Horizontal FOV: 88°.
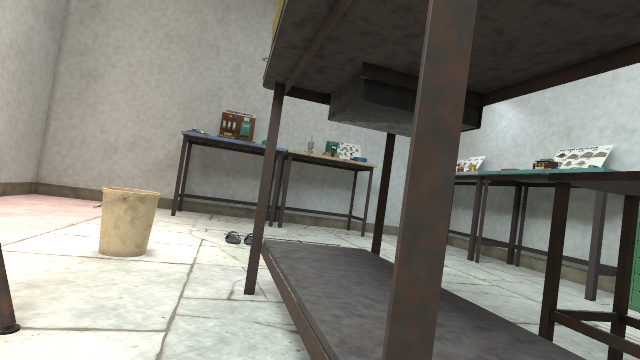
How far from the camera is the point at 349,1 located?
60.8cm

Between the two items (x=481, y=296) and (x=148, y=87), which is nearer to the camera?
(x=481, y=296)

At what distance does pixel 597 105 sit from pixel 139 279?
3410mm

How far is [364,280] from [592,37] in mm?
732

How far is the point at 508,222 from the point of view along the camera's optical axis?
3.340 m

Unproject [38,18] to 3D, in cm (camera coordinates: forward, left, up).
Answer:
(297.9, 253.7, 145.5)

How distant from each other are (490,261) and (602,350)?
2.074 meters

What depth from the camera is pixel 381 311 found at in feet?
2.060

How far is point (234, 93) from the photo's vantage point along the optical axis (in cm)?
384.8

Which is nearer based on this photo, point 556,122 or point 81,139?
point 556,122

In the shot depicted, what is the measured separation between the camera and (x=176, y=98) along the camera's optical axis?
367.7 cm

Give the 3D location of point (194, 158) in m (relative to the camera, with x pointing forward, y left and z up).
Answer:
(3.730, 1.416, 0.243)

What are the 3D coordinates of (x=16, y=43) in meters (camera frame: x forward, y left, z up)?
(2.744, 2.520, 1.133)

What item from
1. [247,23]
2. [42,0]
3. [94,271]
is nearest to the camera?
[94,271]

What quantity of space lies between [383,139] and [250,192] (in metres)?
1.856

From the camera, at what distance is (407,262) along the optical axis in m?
0.243

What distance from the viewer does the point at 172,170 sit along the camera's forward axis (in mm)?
3667

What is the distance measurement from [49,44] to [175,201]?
196.2 cm

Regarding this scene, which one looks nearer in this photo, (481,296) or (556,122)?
(481,296)

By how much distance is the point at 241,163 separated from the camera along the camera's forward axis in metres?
3.871

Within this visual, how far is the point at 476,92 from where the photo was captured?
3.538 feet

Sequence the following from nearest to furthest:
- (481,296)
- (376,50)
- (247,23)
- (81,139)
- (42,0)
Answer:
(376,50) < (481,296) < (42,0) < (81,139) < (247,23)

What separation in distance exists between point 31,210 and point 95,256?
1410mm
